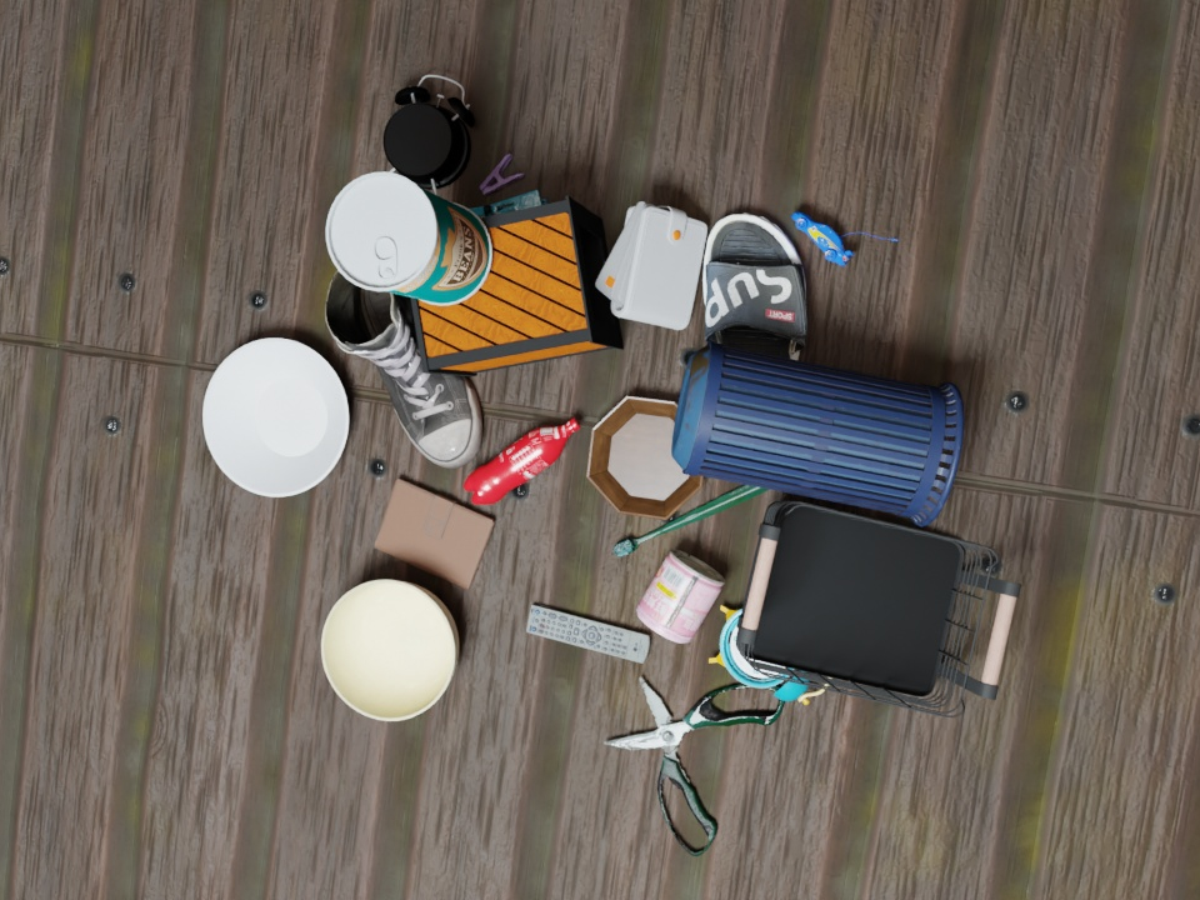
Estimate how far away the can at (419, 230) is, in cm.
103.3
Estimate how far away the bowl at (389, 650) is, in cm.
124.1
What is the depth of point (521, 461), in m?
1.202
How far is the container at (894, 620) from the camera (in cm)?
108.8
